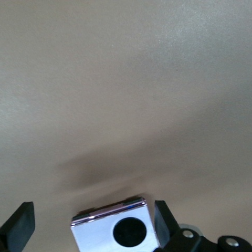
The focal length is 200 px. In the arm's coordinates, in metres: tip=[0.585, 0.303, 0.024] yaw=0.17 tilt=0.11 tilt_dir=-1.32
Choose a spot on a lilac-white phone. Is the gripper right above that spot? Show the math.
Lilac-white phone: at (114, 231)
Going straight down, the gripper lands at: (97, 186)
Gap right in the picture ~ 0.016 m
Gap up in the picture ~ -0.039 m
Picture right, in the arm's axes = (cos(yaw), sin(yaw)) = (cos(0.17), sin(0.17)) = (0.986, 0.169)
Picture up, in the arm's axes = (-sin(yaw), cos(yaw)) = (-0.169, 0.986)
Move = gap right * picture right + gap up * picture up = 0.016 * (0.986, 0.169) + (-0.039) * (-0.169, 0.986) = (0.022, -0.036) m
New position = tip + move = (0.585, 0.303) + (0.022, -0.036) = (0.607, 0.267) m
Distance to move = sqrt(0.022**2 + (-0.036)**2) = 0.042 m
Lined up (within 0.02 m)? 0.042 >= 0.02, so no
